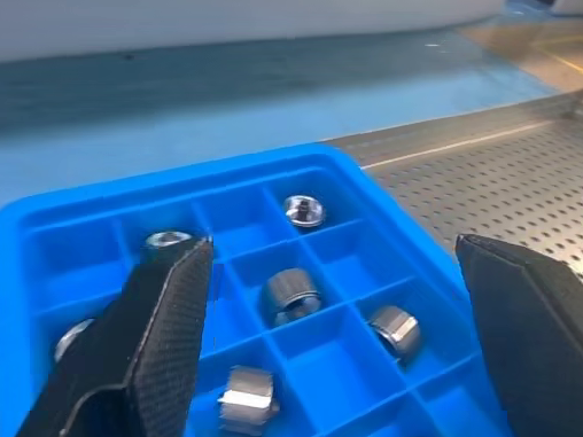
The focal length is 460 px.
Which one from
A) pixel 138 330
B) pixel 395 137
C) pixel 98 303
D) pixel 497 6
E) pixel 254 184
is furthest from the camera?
pixel 497 6

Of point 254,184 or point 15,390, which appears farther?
point 254,184

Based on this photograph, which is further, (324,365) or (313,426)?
(324,365)

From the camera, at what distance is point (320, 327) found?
25.4 centimetres

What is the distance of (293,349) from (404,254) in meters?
0.092

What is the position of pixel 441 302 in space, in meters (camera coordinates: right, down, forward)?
(0.087, 0.049, 0.263)

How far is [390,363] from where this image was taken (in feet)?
0.764

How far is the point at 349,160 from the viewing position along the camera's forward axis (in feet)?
1.108

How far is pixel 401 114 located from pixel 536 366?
47.6cm

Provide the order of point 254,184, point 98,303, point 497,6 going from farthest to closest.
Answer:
point 497,6
point 254,184
point 98,303

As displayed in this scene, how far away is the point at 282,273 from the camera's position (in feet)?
0.894

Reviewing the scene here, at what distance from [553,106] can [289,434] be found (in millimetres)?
517

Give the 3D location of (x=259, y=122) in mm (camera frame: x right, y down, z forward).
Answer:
(-32, -100, 465)

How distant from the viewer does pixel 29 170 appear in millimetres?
364

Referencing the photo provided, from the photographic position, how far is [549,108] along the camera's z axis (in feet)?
1.770

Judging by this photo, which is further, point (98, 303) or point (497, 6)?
point (497, 6)

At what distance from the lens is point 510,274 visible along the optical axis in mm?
82

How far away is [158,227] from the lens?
297 mm

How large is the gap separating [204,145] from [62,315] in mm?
229

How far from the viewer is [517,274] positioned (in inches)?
3.16

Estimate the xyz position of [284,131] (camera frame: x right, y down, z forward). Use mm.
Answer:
(-7, -89, 460)

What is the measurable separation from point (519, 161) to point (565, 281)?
441mm

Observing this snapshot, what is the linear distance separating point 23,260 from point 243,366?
0.422ft
